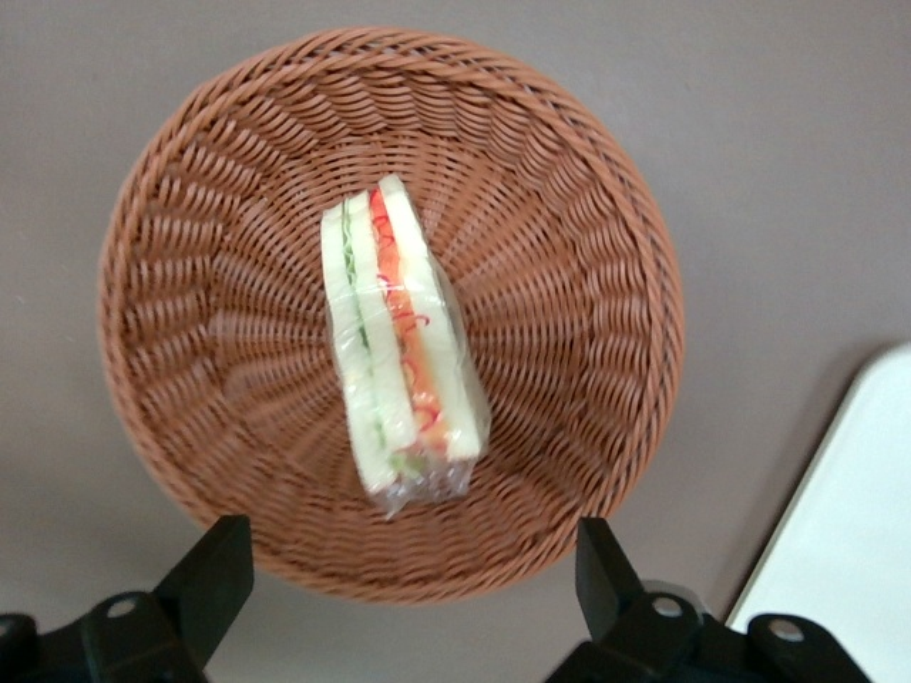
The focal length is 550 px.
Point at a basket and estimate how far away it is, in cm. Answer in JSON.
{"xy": [187, 471], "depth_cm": 30.4}
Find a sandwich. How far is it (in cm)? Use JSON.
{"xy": [400, 357], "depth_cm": 22.6}
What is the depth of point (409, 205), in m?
0.26
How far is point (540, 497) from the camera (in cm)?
31.6
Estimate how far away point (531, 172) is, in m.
0.28
